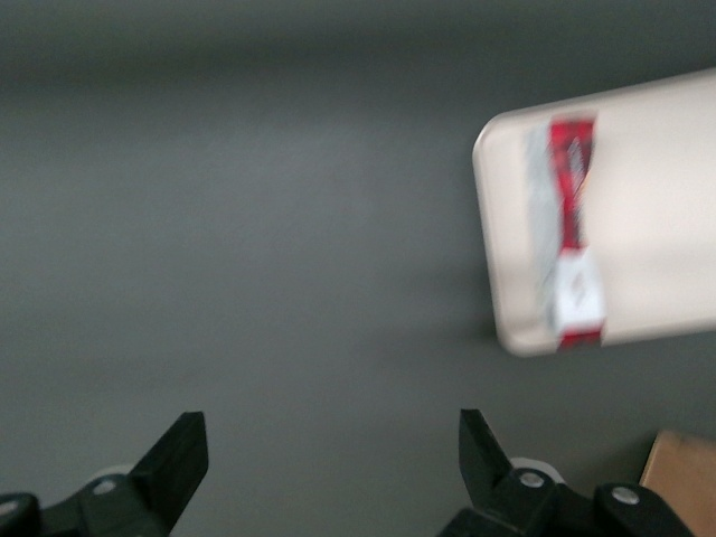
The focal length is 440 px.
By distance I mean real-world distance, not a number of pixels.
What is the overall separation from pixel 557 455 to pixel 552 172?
344 mm

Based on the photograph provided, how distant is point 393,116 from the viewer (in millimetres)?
482

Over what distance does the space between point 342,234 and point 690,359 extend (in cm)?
43.0

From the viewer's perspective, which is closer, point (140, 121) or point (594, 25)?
point (594, 25)

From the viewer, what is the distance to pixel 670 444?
509mm

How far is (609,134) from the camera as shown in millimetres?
462

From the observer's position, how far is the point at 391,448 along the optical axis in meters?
0.55

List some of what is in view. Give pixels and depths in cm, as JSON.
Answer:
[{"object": "tray", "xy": [649, 224], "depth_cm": 47.5}]

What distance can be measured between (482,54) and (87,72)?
449mm

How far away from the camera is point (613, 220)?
47.8cm

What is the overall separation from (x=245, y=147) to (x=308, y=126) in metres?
0.08

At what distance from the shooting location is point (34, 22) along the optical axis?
49.5 centimetres

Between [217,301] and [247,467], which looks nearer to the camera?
[217,301]

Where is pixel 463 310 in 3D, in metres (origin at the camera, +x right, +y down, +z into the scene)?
(0.121, 0.043, 0.513)

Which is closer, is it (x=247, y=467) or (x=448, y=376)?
(x=448, y=376)

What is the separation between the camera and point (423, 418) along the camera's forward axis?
54.1 centimetres

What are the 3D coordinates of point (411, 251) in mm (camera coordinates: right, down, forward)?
(58, -27, 506)

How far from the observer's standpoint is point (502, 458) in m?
0.12
